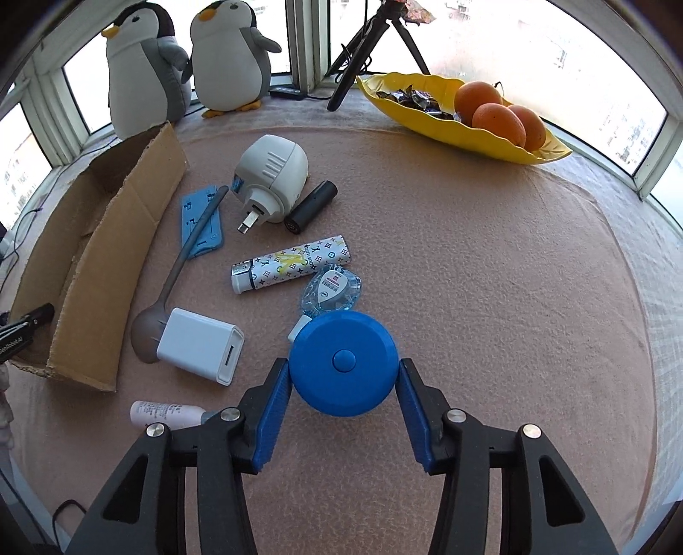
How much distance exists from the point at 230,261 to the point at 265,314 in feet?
0.177

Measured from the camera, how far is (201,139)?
278 millimetres

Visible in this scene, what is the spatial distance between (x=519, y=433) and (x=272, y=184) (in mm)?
187

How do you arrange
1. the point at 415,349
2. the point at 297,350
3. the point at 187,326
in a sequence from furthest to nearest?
the point at 415,349 → the point at 187,326 → the point at 297,350

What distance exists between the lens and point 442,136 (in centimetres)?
22.9

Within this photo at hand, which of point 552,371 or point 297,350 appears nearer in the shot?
point 297,350

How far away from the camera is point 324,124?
28.3cm

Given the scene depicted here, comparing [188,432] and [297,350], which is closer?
[188,432]

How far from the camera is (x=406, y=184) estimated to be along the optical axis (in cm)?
22.5

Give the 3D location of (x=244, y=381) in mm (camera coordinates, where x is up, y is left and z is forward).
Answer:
(-50, 59, 146)

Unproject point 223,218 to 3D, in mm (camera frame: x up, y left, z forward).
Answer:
(68, 104, 205)

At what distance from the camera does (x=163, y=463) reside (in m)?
0.050

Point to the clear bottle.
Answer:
(331, 290)

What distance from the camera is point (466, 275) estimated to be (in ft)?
0.595

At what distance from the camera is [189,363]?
12.8cm

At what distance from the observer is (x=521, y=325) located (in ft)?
0.535

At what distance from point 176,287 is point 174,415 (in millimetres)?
100

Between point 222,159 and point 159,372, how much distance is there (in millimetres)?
234
